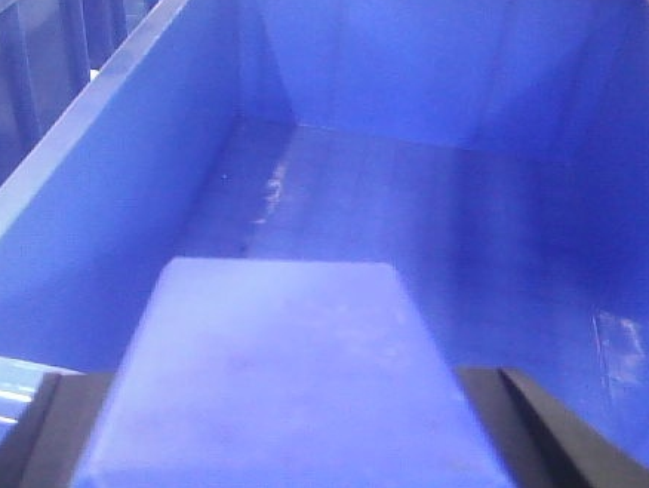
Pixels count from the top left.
<question>Depth reading at the surface at (111, 48)? Tell me briefly.</question>
<answer>Depth: 71.0 cm.</answer>
<question>What distance separates the surface at (111, 48) from the surface at (310, 404)? Tell me briefly.</question>
<answer>Somewhere around 69.6 cm.</answer>
<question>Which is nearer in depth, the surface at (150, 288) or the surface at (301, 177)? Tell me briefly.</question>
<answer>The surface at (150, 288) is nearer.</answer>
